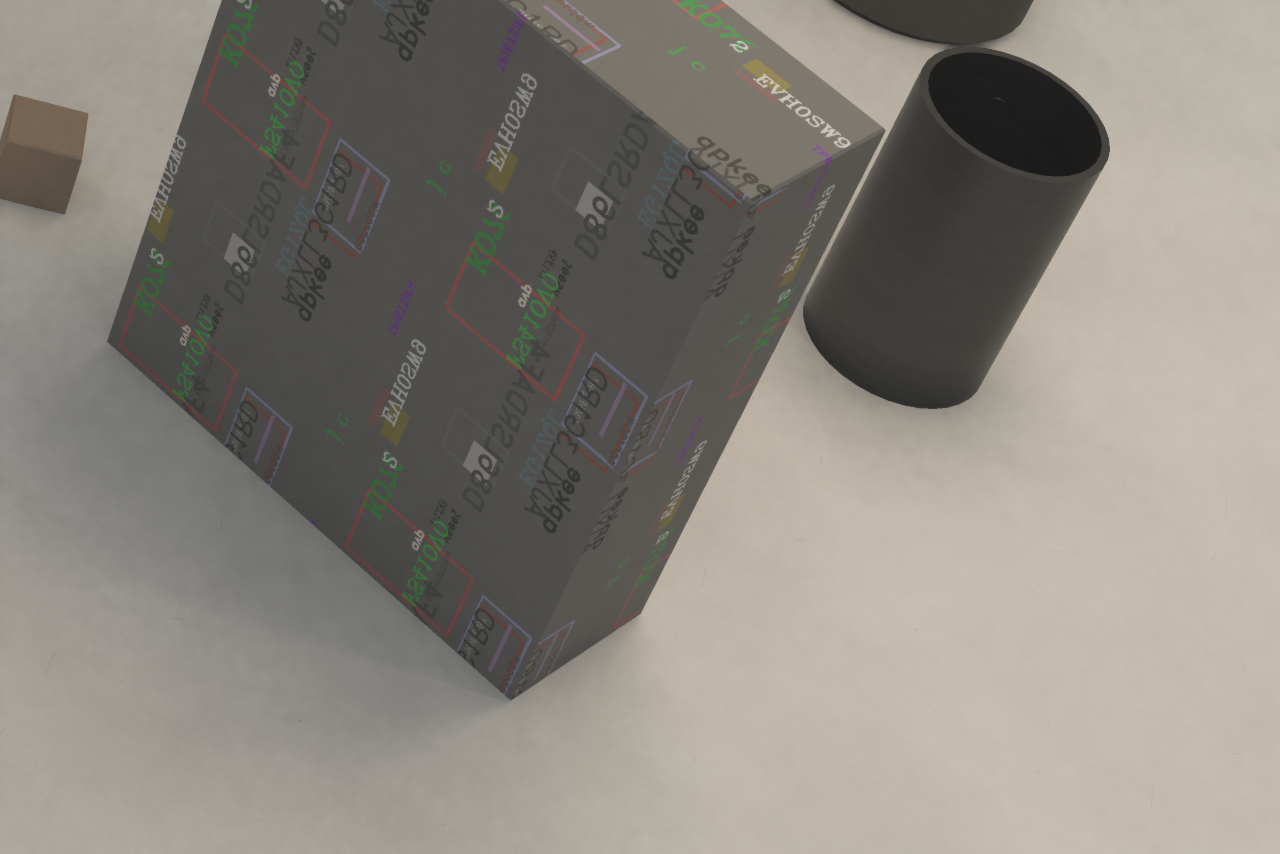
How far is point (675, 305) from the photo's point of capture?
0.91 meters

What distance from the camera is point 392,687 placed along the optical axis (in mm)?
995

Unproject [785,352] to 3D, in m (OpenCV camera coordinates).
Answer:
(0.050, -0.025, 1.174)

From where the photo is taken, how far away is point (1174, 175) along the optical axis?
1.34 metres

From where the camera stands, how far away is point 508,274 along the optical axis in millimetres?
944

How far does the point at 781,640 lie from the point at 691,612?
0.098 ft

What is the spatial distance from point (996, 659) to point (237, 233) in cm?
28.2

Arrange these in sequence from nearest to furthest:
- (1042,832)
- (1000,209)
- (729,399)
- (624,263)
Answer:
(624,263) < (729,399) < (1042,832) < (1000,209)

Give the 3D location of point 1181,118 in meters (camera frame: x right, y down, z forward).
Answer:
(0.217, -0.124, 1.374)

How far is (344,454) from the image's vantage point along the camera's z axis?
1.01 metres

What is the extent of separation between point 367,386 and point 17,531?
0.11 metres

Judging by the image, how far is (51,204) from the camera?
42.95 inches

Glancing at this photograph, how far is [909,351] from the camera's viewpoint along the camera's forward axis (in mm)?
1160

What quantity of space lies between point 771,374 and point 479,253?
23.4cm

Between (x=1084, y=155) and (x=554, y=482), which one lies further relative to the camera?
(x=1084, y=155)

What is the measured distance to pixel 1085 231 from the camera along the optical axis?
1.29m

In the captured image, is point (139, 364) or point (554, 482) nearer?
point (554, 482)
